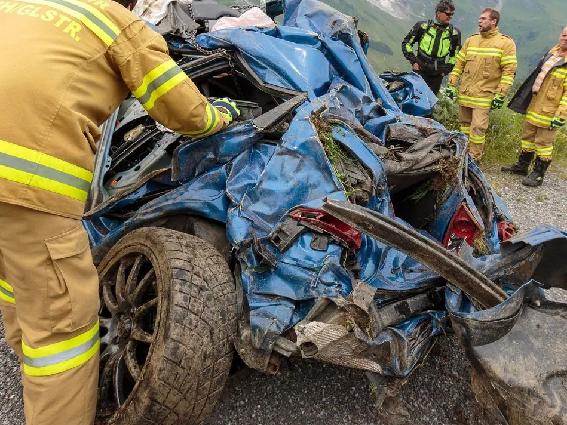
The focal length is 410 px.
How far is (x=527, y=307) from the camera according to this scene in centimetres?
169

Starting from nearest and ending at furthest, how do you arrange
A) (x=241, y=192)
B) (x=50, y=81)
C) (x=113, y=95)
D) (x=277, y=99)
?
1. (x=50, y=81)
2. (x=113, y=95)
3. (x=241, y=192)
4. (x=277, y=99)

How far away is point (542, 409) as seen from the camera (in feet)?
4.82

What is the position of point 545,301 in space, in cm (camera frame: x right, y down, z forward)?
(104, 35, 169)

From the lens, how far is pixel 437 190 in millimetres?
2563

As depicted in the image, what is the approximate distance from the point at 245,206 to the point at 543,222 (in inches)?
153

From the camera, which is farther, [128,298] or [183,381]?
[128,298]

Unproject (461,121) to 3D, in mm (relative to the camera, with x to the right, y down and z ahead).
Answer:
(2659, -1371, 6205)

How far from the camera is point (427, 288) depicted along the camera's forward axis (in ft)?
6.52

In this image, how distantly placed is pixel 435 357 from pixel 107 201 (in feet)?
7.36

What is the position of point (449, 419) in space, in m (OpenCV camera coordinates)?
(0.84, 1.05, 2.18)

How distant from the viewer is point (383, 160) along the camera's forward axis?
2.43 m

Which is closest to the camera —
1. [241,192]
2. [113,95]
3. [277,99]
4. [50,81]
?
[50,81]

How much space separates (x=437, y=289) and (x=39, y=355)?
1747mm

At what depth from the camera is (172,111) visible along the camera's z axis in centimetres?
183

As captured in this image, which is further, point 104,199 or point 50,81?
point 104,199

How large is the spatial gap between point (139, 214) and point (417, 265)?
1560 mm

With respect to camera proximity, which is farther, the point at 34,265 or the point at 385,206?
the point at 385,206

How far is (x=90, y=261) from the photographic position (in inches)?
67.6

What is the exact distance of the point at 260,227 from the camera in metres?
2.01

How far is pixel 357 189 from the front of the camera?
2.13 meters

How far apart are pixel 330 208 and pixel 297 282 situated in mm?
366

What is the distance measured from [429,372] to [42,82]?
2.39 metres
